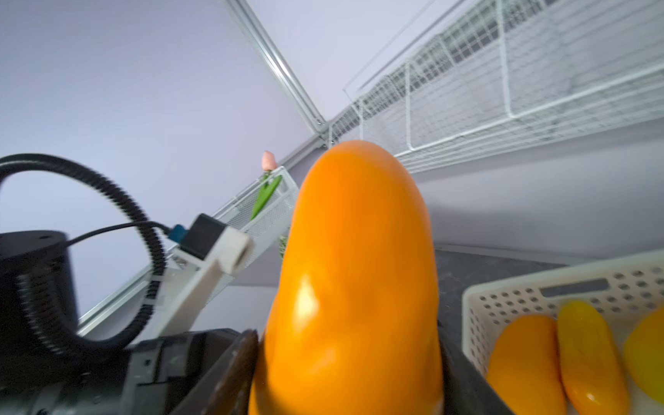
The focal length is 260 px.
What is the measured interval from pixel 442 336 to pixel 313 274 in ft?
0.167

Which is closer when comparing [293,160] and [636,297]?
[636,297]

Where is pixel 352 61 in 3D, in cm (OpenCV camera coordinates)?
(4.2, -27.8, 52.1)

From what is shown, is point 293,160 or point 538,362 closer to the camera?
point 538,362

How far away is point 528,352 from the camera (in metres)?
0.293

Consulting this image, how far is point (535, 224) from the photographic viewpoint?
1.481 ft

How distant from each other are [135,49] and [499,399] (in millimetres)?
808

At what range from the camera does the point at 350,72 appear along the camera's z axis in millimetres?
544

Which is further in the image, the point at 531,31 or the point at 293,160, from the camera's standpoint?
the point at 293,160

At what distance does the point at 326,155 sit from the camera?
0.093 meters

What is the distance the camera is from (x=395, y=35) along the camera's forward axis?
41.7 centimetres

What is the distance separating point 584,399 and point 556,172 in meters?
0.274

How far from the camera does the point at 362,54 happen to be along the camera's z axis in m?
0.489

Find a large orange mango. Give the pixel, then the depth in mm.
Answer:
(359, 279), 71 mm

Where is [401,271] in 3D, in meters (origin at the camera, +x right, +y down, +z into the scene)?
(0.020, 0.017, 0.074)

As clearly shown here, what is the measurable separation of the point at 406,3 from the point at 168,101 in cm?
54.6

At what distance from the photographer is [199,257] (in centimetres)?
18.5

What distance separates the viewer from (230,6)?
2.242 ft
